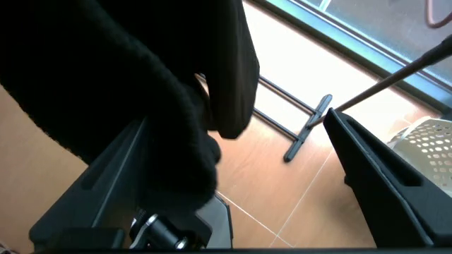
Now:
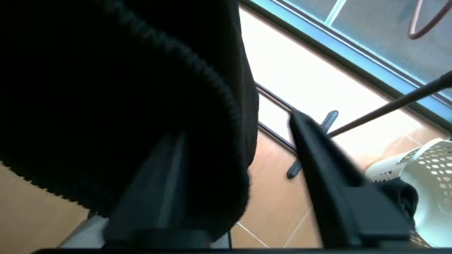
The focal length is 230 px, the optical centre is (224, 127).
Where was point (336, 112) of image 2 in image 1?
[330, 96]
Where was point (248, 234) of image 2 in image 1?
[248, 217]
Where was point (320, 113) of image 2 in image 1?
[314, 98]
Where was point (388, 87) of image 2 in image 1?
[381, 70]
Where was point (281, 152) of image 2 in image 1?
[278, 136]
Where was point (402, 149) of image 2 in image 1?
[393, 130]
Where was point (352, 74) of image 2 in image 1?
[346, 58]
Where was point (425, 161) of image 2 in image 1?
[416, 140]
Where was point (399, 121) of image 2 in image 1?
[391, 103]
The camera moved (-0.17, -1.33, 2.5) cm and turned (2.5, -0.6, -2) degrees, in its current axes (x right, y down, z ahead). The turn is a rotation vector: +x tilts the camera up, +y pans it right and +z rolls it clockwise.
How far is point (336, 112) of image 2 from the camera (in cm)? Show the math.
Match in image 1: (330, 96)
Lens distortion: small
Without the rotation = (330, 96) rotated by (-2.5, 0.6, 2) degrees = (333, 110)
Shift in x = 333 - 336 = -3 px, too small to triangulate
Depth by eye: about 110.2 cm
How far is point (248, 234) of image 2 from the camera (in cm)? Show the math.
Match in image 1: (248, 217)
Lens distortion: small
Without the rotation = (248, 217) rotated by (-2.5, 0.6, 2) degrees = (248, 230)
Shift in y = 230 - 234 = -4 px, too small to triangulate
Depth by eye: about 105.5 cm
